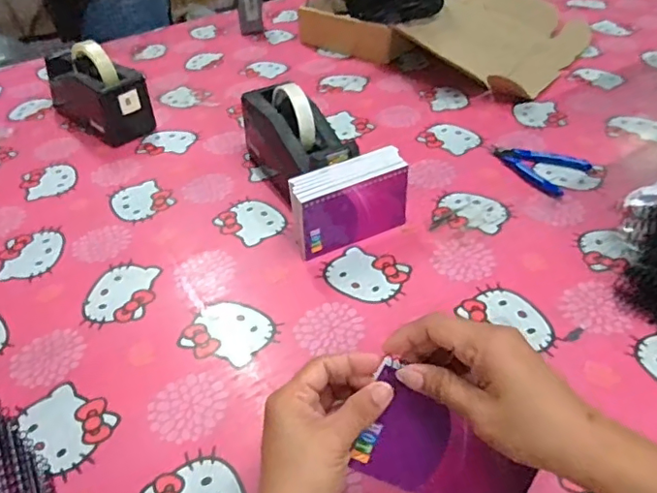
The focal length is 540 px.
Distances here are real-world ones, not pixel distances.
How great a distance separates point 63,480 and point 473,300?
1.291 ft

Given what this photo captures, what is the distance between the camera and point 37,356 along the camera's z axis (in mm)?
499

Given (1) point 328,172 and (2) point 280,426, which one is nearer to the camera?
(2) point 280,426

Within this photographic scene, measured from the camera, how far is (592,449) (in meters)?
0.297

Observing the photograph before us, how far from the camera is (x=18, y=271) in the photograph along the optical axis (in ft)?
1.907

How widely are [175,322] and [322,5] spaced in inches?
31.09

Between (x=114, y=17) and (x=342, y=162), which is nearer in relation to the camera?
(x=342, y=162)

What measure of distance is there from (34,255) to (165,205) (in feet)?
0.527

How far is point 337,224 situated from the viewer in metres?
0.640

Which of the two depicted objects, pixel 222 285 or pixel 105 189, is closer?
pixel 222 285

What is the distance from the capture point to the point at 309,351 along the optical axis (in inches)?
19.74

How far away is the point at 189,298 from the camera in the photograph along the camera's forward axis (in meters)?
0.549

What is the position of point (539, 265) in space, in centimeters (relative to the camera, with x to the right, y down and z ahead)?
(21.9, 1.9, 58.2)

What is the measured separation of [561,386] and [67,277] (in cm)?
49.4

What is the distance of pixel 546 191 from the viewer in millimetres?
668

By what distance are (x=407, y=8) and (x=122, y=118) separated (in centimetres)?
53.4

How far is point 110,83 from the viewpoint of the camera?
74.3cm

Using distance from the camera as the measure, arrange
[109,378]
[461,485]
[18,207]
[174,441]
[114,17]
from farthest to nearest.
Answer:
[114,17]
[18,207]
[109,378]
[174,441]
[461,485]

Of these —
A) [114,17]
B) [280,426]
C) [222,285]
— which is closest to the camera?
[280,426]

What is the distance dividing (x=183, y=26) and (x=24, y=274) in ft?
2.557

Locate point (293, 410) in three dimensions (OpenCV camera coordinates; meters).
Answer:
(-0.023, 0.103, 0.343)

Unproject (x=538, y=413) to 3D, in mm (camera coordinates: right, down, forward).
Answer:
(112, 89, 304)

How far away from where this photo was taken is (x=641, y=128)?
2.558ft
